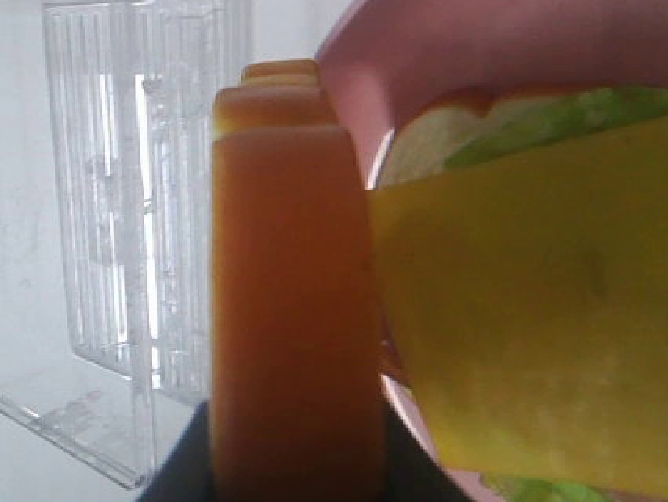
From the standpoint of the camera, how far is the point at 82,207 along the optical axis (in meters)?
0.37

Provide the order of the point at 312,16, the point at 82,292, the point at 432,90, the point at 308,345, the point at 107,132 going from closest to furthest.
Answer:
1. the point at 308,345
2. the point at 432,90
3. the point at 312,16
4. the point at 107,132
5. the point at 82,292

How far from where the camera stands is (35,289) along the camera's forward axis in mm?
398

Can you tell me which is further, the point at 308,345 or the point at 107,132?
the point at 107,132

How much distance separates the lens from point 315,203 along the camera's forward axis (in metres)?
0.08

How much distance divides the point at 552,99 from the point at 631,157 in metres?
0.03

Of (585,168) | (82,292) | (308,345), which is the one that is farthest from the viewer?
(82,292)

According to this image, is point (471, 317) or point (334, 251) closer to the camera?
point (334, 251)

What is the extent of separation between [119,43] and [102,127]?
5.5cm

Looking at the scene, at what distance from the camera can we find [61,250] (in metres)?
0.39

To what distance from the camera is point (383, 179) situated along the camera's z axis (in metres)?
0.23

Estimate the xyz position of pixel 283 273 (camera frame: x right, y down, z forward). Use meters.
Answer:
(-0.005, 0.002, 0.082)

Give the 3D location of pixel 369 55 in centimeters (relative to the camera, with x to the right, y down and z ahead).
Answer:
(1.0, -5.5, 22.4)

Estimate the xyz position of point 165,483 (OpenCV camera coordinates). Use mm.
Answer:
(-20, 27, 90)

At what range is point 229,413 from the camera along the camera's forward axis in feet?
0.27

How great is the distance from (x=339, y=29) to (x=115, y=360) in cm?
22.3

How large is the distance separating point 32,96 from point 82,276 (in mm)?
92

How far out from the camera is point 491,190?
0.621 ft

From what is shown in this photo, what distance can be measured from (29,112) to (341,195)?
339 mm

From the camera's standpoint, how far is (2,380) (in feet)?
1.22

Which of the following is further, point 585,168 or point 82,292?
point 82,292

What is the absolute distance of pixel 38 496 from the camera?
45.7 cm

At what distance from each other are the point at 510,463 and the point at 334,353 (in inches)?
5.30
